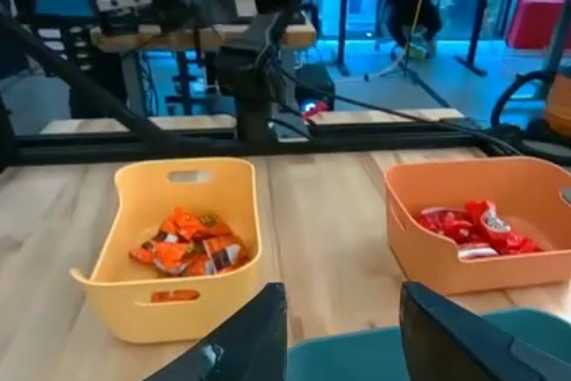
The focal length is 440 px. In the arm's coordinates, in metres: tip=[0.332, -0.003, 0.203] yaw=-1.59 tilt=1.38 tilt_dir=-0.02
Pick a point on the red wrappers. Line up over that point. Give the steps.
Red wrappers: pixel (469, 228)
Where the gripper would land: below the picture
Offset right in the picture ≈ 0.156 m
Offset up in the picture ≈ 0.317 m
Picture right, in the arm's axes = (cos(yaw), sin(yaw)) = (cos(-1.59), sin(-1.59)) = (-0.019, -1.000)
Picture up, in the arm's axes = (-sin(yaw), cos(yaw)) = (1.000, -0.019)
Move = offset right × picture right + offset up × picture up = 0.156 × (-0.019, -1.000) + 0.317 × (1.000, -0.019) = (0.314, -0.162) m
Goal = tip + move = (0.332, -0.003) + (0.314, -0.162) = (0.646, -0.165) m
Distance to move = √(0.314² + (-0.162)²) = 0.353 m
Lined up already (within 0.02 m)? 0.353 ≥ 0.02, so no
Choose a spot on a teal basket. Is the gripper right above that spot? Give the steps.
Teal basket: pixel (558, 338)
Where the gripper would land: below the picture
Offset right in the picture ≈ 0.152 m
Offset up in the picture ≈ 0.125 m
Picture right, in the arm's axes = (cos(yaw), sin(yaw)) = (cos(-1.59), sin(-1.59)) = (-0.019, -1.000)
Picture up, in the arm's axes = (-sin(yaw), cos(yaw)) = (1.000, -0.019)
Move = offset right × picture right + offset up × picture up = 0.152 × (-0.019, -1.000) + 0.125 × (1.000, -0.019) = (0.122, -0.154) m
Goal = tip + move = (0.332, -0.003) + (0.122, -0.154) = (0.454, -0.157) m
Distance to move = √(0.122² + (-0.154)²) = 0.196 m
Lined up (within 0.02 m)? 0.196 ≥ 0.02, so no
